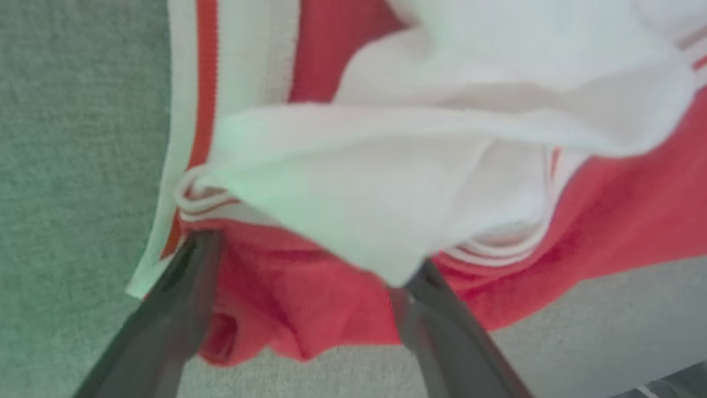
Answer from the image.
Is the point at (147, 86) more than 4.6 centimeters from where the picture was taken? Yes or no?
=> Yes.
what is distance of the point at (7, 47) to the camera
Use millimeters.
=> Approximately 57 millimeters.
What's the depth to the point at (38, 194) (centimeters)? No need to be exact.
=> Approximately 7 centimeters.
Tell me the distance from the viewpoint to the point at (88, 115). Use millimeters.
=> Approximately 67 millimeters.
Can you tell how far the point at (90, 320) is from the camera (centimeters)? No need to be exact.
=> Approximately 9 centimeters.
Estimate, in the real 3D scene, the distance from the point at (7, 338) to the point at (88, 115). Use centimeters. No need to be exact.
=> Approximately 6 centimeters.
